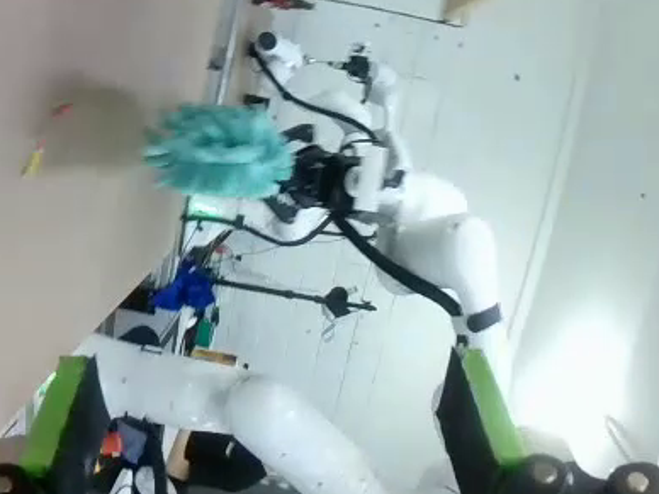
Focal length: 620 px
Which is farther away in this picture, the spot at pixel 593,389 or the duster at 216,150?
the spot at pixel 593,389

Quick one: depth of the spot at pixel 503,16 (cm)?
307.5 cm

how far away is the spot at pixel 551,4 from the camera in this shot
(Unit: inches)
120.3 in

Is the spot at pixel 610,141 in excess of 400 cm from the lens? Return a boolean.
false

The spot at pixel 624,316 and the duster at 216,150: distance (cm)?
253.7 cm

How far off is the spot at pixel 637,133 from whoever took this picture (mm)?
2594 mm

